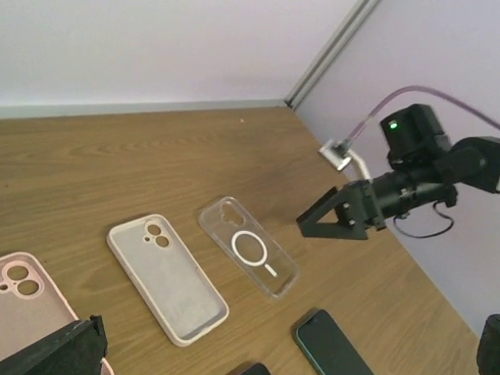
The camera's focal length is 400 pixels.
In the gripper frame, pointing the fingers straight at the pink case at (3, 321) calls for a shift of 236 mm left and 162 mm down.
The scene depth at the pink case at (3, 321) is 329 mm.
